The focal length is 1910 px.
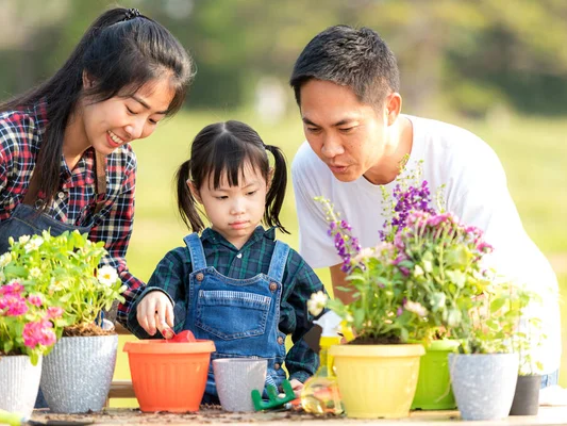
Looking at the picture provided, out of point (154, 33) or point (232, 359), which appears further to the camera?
point (154, 33)

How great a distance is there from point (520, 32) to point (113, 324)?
43.4m

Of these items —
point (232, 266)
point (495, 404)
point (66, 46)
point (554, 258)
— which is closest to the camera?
point (495, 404)

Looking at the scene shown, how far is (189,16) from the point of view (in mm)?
47366

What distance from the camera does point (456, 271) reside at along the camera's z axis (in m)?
3.85

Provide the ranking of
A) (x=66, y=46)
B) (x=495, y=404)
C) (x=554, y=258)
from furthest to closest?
(x=66, y=46)
(x=554, y=258)
(x=495, y=404)

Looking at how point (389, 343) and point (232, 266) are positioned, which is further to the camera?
point (232, 266)

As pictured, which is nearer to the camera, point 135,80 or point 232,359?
point 232,359

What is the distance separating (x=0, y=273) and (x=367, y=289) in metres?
0.84

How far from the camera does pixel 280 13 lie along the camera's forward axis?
151ft

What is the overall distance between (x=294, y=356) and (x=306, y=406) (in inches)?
38.5

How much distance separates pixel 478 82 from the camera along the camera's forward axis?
157ft

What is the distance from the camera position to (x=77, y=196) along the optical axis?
5.44 meters

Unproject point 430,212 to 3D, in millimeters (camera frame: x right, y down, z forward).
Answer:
(325, -1, 4220)

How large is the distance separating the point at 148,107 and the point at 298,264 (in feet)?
1.93

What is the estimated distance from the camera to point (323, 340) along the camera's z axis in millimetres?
4368

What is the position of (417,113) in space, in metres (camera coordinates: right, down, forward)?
(2.88, -2.14, 41.07)

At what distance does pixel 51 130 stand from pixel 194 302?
705mm

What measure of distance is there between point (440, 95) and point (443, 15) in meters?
1.98

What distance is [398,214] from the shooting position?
4466 millimetres

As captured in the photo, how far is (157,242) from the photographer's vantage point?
80.6 feet

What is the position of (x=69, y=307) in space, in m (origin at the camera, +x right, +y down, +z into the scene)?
(-0.47, 0.21, 4.16)

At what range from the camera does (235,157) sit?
5089 millimetres
